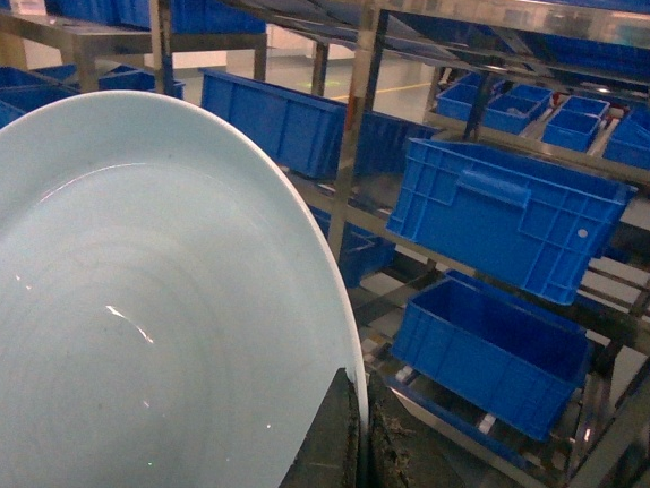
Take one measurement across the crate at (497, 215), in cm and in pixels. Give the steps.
Physical size ≈ 32.3 cm
Endpoints: (402, 188), (604, 247)
Size in the image = √((604 - 402)² + (247 - 188)²) = 210 px
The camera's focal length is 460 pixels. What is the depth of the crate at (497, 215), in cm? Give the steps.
Depth = focal length · physical size / size in the image = 460 · 32.3 / 210 = 70.8 cm
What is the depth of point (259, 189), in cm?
11.7
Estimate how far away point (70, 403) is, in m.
0.136
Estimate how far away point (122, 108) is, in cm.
12.8
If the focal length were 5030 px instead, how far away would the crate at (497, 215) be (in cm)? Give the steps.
Depth = focal length · physical size / size in the image = 5030 · 32.3 / 210 = 773.7 cm
